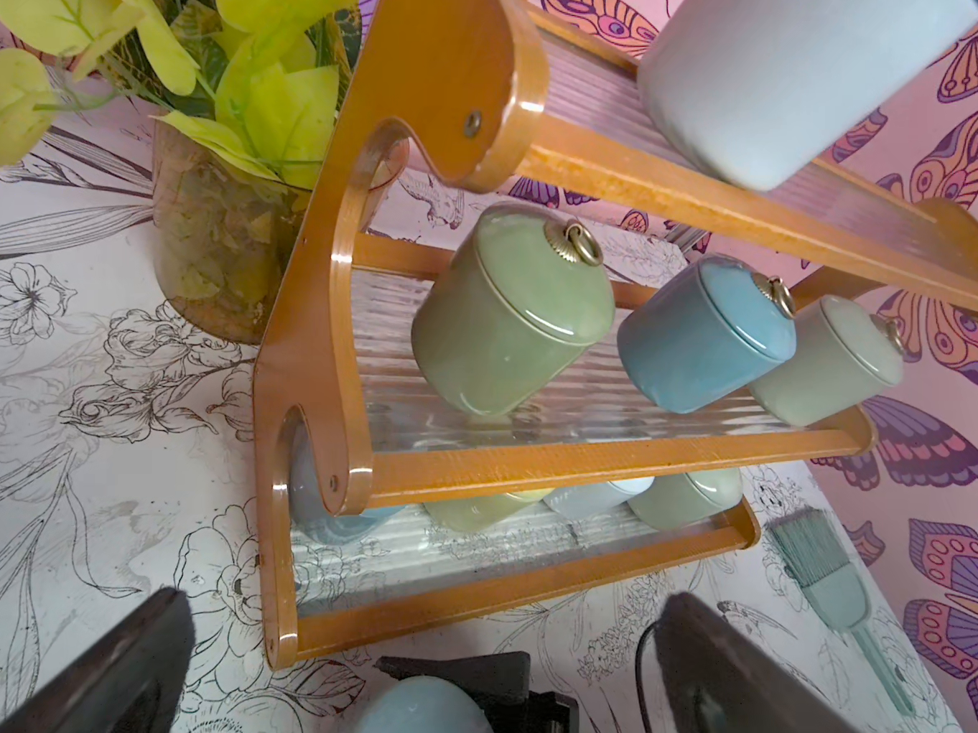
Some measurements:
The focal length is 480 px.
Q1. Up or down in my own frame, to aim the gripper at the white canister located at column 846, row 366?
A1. down

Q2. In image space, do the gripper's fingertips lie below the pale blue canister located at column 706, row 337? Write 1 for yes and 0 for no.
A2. 1

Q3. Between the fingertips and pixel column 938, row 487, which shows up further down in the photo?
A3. the fingertips

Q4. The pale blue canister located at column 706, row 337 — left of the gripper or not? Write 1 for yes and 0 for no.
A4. 0

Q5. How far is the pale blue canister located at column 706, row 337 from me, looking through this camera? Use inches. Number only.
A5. 11.0

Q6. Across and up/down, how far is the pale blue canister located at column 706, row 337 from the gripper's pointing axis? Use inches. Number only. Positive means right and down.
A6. 6.4, 1.4

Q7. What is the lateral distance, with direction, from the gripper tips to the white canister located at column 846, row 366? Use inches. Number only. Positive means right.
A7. 11.6

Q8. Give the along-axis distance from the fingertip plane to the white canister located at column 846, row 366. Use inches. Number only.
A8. 9.2

